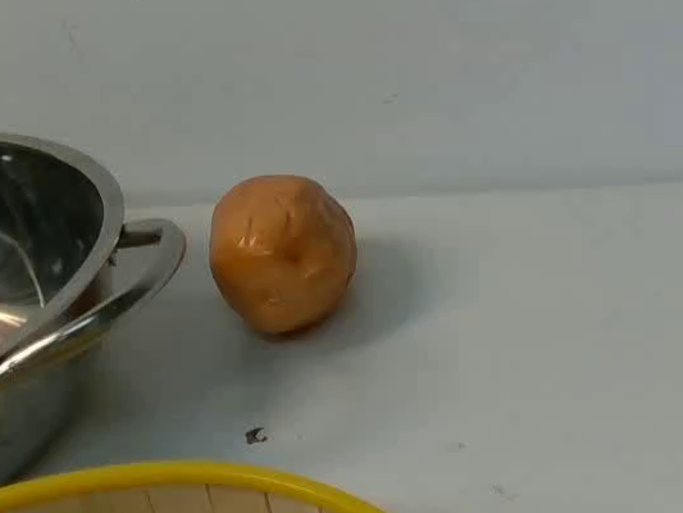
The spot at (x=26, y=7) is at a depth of 59.9 cm.
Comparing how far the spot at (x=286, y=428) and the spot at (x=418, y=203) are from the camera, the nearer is the spot at (x=286, y=428).
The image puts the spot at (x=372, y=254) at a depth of 54.7 cm.
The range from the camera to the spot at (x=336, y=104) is 59.3 cm.
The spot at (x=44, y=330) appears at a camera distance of 38.3 cm.
